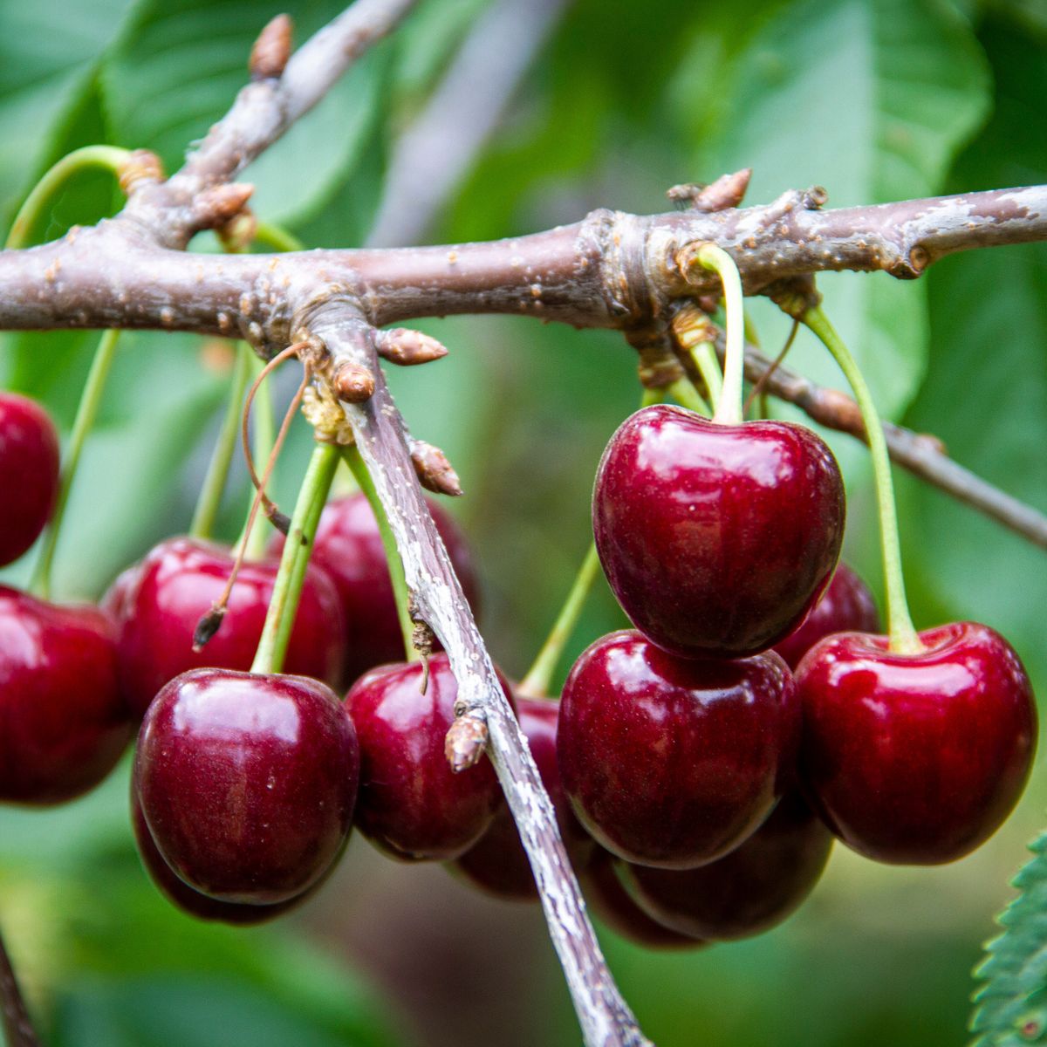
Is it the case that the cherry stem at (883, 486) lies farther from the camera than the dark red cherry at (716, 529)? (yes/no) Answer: yes
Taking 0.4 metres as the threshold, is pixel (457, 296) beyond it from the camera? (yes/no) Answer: no
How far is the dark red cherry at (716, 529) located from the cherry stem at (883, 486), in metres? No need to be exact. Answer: Roughly 0.03 metres.
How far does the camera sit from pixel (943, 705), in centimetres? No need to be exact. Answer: 19 centimetres, roughly.
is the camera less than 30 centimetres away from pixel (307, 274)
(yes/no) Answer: yes
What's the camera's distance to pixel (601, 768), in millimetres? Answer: Depth: 185 millimetres.
